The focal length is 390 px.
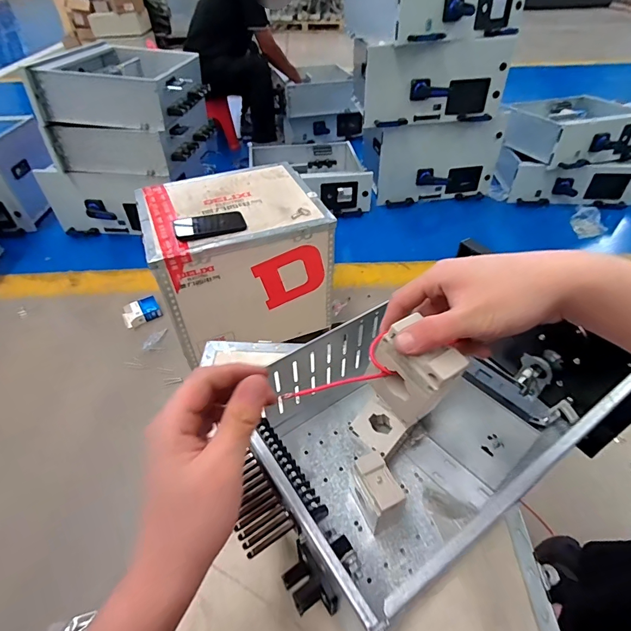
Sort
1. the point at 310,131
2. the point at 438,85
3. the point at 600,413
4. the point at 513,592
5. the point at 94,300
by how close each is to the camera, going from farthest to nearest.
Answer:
the point at 310,131 > the point at 438,85 > the point at 94,300 > the point at 513,592 > the point at 600,413

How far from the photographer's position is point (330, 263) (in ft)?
3.40

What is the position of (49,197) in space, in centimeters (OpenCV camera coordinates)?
(-111.7, -49.7, 162.9)

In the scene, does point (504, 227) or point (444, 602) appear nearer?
point (444, 602)

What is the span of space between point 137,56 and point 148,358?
1.33 meters

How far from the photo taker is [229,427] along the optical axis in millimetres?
249

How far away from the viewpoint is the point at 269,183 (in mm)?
1086

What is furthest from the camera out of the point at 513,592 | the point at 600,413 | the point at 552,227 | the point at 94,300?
the point at 552,227

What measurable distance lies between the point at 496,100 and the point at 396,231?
0.65 metres

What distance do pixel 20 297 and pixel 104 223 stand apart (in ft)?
1.49

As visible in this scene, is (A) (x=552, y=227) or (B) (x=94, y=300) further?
(A) (x=552, y=227)

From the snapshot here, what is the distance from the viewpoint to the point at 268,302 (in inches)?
41.09

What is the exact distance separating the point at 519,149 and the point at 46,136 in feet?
6.43

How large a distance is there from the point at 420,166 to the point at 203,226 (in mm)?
1202

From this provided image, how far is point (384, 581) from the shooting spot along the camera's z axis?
41.8 cm

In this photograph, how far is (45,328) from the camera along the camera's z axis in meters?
1.36

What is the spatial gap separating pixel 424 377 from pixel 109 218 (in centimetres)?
173.7

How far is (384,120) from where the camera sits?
62.69 inches

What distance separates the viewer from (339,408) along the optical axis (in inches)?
22.37

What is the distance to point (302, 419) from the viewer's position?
514 millimetres

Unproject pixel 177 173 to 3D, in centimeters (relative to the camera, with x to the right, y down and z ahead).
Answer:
(-62.3, -64.2, 175.1)

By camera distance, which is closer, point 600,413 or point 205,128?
point 600,413

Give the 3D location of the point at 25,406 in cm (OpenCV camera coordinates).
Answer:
(-91.4, 28.5, 122.1)
